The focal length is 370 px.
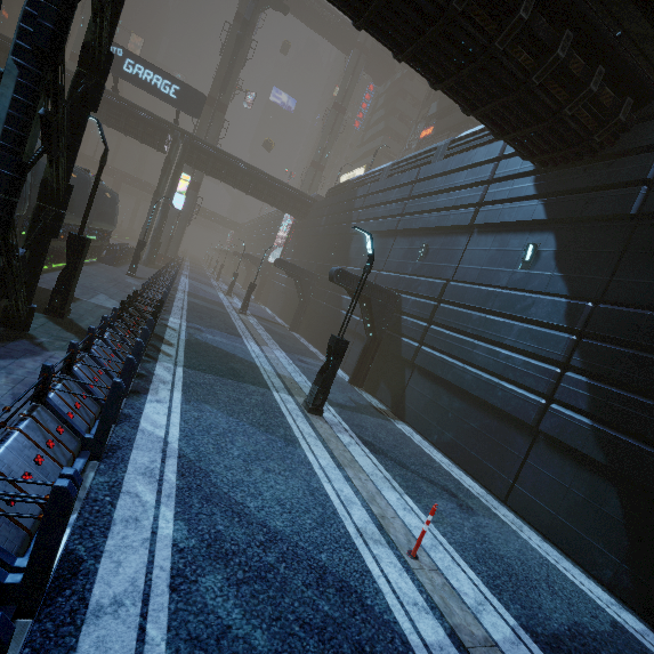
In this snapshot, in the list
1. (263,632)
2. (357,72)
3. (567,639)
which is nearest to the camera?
(263,632)

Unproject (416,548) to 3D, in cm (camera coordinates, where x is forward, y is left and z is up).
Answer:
(588, -149, -368)

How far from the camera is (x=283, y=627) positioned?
3.84 metres

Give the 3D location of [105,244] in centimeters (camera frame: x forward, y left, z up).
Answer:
(2770, 1635, 603)

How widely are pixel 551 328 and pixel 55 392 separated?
38.0 feet

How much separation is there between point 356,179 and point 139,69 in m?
18.2

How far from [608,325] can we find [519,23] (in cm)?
717

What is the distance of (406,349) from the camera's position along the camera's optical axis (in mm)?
15710

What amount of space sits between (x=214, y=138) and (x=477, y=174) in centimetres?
3590

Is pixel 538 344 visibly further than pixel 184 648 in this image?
Yes

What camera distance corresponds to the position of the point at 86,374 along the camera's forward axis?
653 centimetres

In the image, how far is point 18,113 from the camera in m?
6.04

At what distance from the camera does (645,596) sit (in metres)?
6.74

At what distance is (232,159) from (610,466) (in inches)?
1414

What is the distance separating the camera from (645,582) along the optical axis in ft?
22.4

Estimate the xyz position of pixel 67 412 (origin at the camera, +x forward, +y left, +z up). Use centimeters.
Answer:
(530, 372, -124)

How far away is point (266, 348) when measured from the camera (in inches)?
721

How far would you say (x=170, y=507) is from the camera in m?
4.99

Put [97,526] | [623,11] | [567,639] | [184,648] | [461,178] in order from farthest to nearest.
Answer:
1. [461,178]
2. [623,11]
3. [567,639]
4. [97,526]
5. [184,648]

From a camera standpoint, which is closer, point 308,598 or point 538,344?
point 308,598

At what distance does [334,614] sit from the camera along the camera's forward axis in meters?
4.24

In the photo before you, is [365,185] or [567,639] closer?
[567,639]

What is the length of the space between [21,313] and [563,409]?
13.2 m
